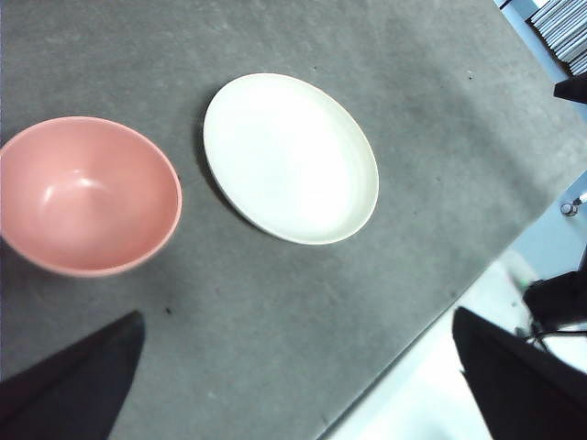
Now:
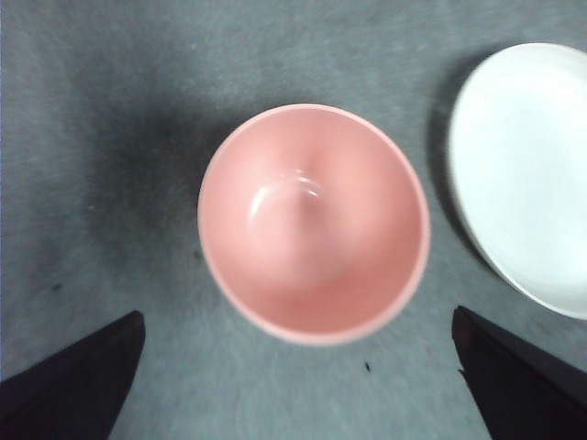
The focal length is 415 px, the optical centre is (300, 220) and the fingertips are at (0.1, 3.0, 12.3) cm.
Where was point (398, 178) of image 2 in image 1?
[158, 164]
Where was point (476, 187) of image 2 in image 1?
[233, 173]
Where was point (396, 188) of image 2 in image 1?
[158, 171]
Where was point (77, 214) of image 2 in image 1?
out of view
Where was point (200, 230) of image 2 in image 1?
out of view
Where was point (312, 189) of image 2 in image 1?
[95, 185]
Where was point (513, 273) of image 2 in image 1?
[273, 227]
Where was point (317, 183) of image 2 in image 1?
[99, 180]
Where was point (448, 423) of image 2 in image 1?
[241, 338]
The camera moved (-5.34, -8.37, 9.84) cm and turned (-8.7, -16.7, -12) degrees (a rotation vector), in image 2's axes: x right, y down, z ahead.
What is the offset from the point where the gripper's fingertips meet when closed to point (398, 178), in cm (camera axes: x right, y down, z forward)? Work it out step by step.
In image 1: (158, 164)
Lens distortion: small
With the camera's turn undone = (158, 164) rotated by (8.7, 16.7, 12) degrees = (302, 87)
Shift in x = 302 - 398 = -96 px
Pixels from centre = 302 - 300 = 2 px
Depth = (focal length * move right - pixels from centre * move ahead) / shift = (415 * (-5.34) - 2 * 9.84) / (-96) = (-2216.1 - 19.68) / (-96) = -2235.78 / (-96) = 23.3 cm
Right of the camera = (x - centre x) * depth / focal length = (398 - 300) * 23.3 / 415 = 5.5 cm
Down from the camera = (y - centre y) * depth / focal length = (178 - 220) * 23.3 / 415 = -2.4 cm
Offset = (right, down, depth) - fingertips = (5.5, -2.4, 23.3) - (0.1, 3.0, 12.3) = (5.4, -5.4, 11.0) cm
If I closed now, would that point be between the fingertips? no
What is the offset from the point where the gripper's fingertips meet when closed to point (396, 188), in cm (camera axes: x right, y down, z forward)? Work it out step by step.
In image 1: (158, 171)
Lens distortion: small
With the camera's turn undone = (158, 171) rotated by (8.7, 16.7, 12) degrees = (300, 94)
Shift in x = 300 - 396 = -96 px
Pixels from centre = 300 - 300 = 0 px
Depth = (focal length * move right - pixels from centre * move ahead) / shift = (415 * (-5.34) - 0 * 9.84) / (-96) = (-2216.1 - 0) / (-96) = -2216.1 / (-96) = 23.1 cm
Right of the camera = (x - centre x) * depth / focal length = (396 - 300) * 23.1 / 415 = 5.3 cm
Down from the camera = (y - centre y) * depth / focal length = (188 - 220) * 23.1 / 415 = -1.8 cm
Offset = (right, down, depth) - fingertips = (5.3, -1.8, 23.1) - (0.1, 3.0, 12.3) = (5.2, -4.8, 10.8) cm
If I closed now, would that point be between the fingertips? no
